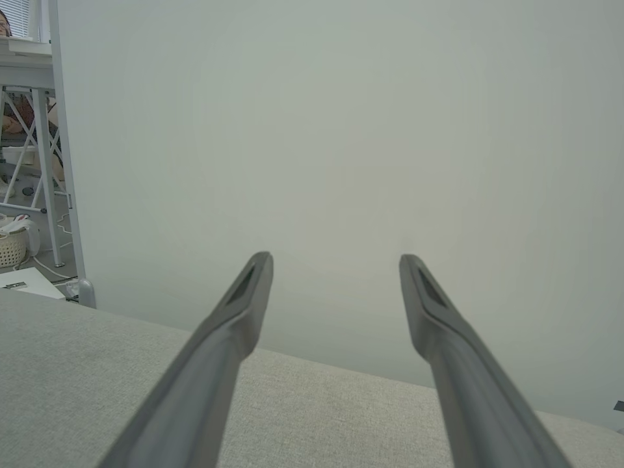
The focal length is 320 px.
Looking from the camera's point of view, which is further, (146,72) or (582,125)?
(146,72)

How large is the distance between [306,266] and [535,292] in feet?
1.141

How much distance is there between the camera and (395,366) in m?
0.531

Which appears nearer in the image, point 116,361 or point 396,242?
point 116,361

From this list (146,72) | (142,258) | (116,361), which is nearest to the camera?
(116,361)

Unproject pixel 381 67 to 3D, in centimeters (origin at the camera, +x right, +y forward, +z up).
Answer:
(9.3, 42.3, 22.3)

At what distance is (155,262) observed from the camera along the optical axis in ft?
1.928

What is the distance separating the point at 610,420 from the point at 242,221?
68.8 centimetres

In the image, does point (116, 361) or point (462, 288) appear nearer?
point (116, 361)

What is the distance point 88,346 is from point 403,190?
1.469 feet

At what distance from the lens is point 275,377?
0.365 metres

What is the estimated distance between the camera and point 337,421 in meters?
0.315

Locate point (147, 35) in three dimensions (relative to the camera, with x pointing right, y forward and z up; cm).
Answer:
(-25.6, 49.5, 30.8)

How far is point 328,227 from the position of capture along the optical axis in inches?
19.54

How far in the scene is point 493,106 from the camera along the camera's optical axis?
0.403 m

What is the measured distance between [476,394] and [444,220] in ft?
1.406

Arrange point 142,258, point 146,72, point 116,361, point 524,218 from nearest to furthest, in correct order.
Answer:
point 116,361 < point 524,218 < point 146,72 < point 142,258

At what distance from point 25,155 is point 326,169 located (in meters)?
2.437

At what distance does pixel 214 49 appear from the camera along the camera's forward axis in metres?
0.473

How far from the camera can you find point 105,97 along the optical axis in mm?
538

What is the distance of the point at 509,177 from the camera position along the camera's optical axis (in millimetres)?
422

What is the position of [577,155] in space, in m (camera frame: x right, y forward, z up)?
(0.347, 0.396, 0.103)

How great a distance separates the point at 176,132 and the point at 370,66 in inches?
12.52
